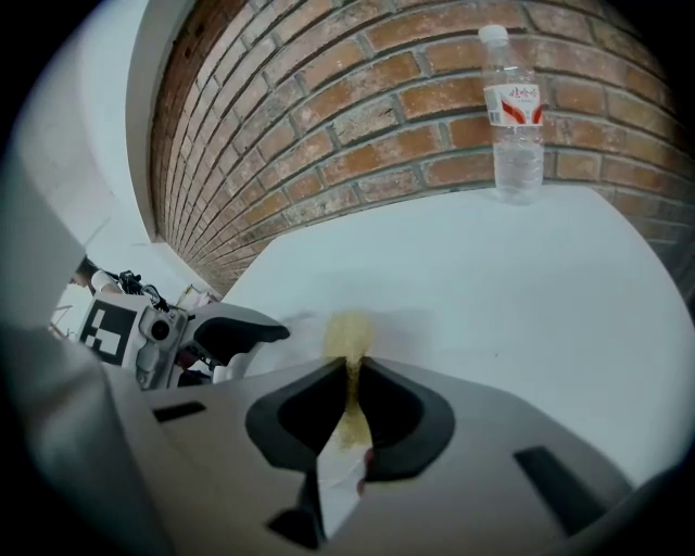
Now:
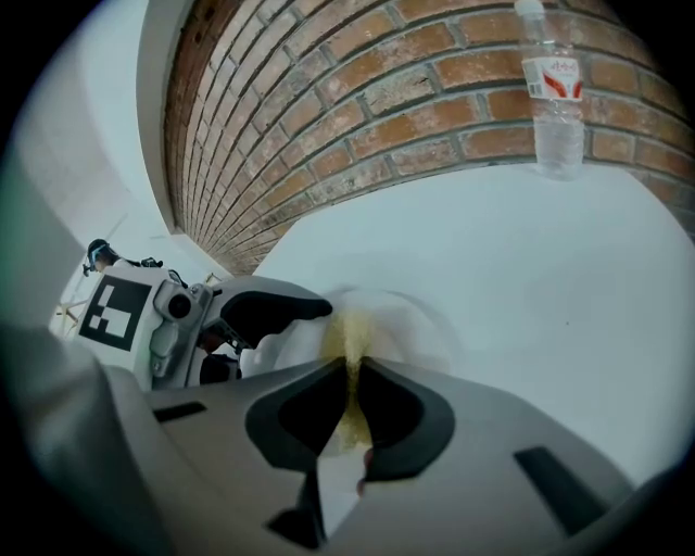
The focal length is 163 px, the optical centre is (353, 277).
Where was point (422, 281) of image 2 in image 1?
[367, 311]
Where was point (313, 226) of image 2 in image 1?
[286, 247]
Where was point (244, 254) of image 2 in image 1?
[224, 268]
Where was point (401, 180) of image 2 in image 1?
[368, 206]
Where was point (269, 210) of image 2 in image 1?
[248, 227]
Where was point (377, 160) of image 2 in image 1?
[345, 187]
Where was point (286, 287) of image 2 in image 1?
[248, 314]
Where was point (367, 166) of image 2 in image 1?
[337, 192]
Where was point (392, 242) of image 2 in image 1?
[349, 271]
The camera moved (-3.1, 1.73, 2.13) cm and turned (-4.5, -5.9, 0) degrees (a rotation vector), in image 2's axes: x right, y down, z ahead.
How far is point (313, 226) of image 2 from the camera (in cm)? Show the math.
Match in image 1: (286, 247)
Lens distortion: small
Without the rotation = (286, 247) rotated by (4.5, 5.9, 0) degrees = (304, 235)
Shift in x = 304 - 313 = -9 px, too small to triangulate
Depth by eye ≈ 38.3 cm
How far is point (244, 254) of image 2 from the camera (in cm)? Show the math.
Match in image 1: (224, 268)
Lens distortion: too large to triangulate
Depth by eye ≈ 104.7 cm
